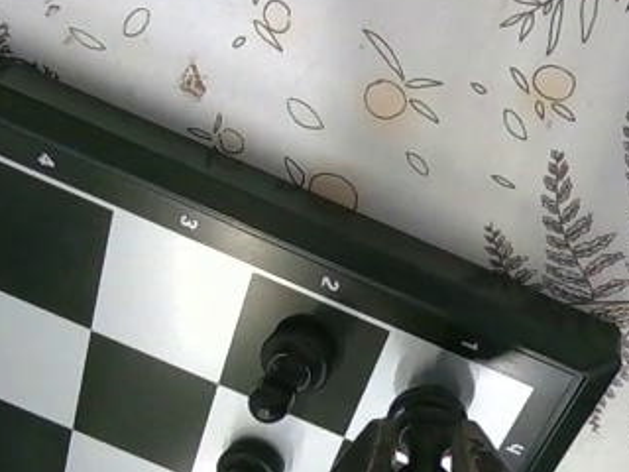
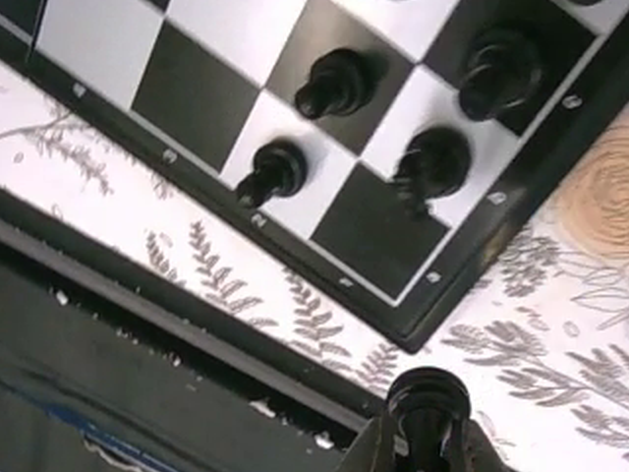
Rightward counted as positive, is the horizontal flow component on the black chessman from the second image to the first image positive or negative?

negative

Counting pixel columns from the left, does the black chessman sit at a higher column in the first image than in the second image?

no

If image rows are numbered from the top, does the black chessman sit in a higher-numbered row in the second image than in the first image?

no

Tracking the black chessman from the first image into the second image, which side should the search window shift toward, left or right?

right

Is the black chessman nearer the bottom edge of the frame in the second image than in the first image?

no

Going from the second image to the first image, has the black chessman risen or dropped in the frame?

dropped

